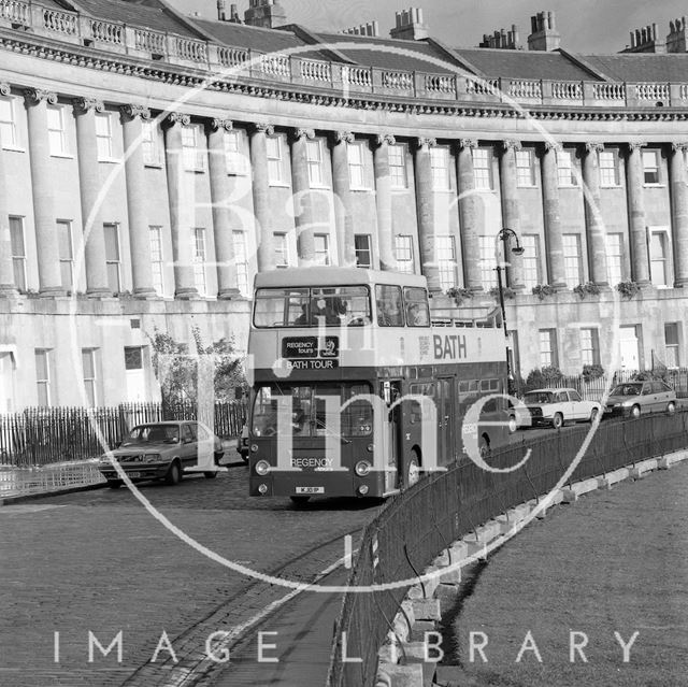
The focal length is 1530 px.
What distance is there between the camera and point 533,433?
53.2m

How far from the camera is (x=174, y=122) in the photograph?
62.0m

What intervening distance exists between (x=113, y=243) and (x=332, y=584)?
41.1 meters

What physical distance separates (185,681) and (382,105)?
60.6 metres

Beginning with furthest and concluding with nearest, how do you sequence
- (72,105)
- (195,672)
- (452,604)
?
1. (72,105)
2. (452,604)
3. (195,672)

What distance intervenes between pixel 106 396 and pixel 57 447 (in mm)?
9793

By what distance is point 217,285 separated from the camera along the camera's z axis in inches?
2516

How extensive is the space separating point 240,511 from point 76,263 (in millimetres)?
27941

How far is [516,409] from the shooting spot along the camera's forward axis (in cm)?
5806

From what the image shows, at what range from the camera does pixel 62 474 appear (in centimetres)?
4100

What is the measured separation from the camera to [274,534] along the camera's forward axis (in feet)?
84.5

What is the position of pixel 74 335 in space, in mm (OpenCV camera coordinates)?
(-9523, -266, 54156)

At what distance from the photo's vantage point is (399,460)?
2986cm

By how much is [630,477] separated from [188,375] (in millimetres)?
23172

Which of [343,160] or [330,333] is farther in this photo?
[343,160]

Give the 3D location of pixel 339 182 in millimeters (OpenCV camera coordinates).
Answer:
(-224, -7469, 70938)

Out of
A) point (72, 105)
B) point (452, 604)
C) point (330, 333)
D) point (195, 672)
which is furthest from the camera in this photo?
point (72, 105)

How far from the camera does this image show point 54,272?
5422cm

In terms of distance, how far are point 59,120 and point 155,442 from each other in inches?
848

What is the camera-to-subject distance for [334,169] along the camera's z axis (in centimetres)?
7119

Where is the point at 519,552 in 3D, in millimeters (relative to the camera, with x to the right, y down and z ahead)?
(2792, 3313, 24328)

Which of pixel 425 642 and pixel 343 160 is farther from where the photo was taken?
pixel 343 160

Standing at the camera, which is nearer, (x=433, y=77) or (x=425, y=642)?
(x=425, y=642)
